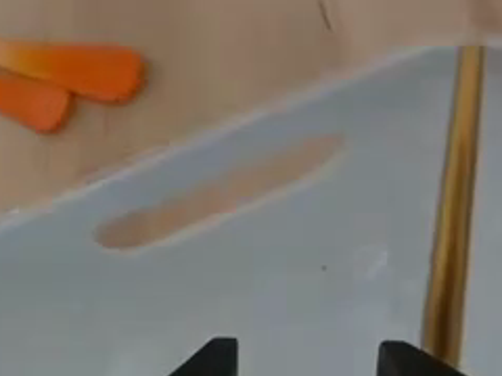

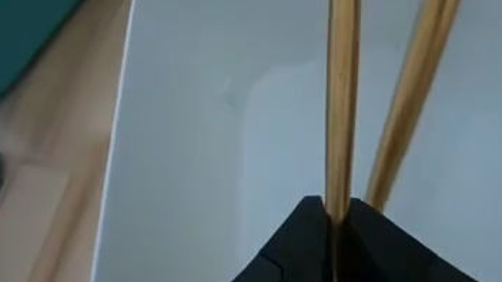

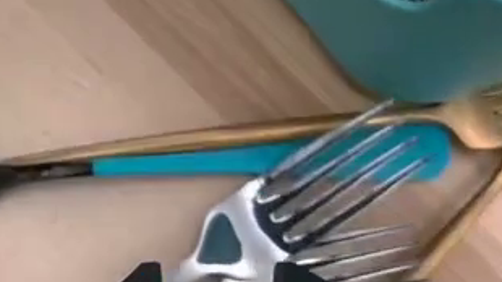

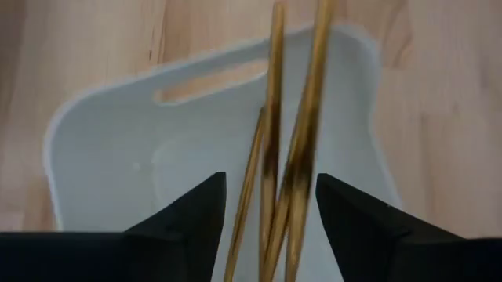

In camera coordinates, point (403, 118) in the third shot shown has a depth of 0.177 meters.
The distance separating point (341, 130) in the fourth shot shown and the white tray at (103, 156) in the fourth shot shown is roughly 0.166 meters.
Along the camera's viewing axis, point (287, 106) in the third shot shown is 0.174 meters out.
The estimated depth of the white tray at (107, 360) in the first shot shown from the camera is 0.204 meters.
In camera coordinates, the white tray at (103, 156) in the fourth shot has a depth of 0.175 meters.
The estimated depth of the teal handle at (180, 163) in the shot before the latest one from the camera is 0.157 meters.
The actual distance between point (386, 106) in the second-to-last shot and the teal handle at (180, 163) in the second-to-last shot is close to 0.069 meters.
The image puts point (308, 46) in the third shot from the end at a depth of 0.214 meters.
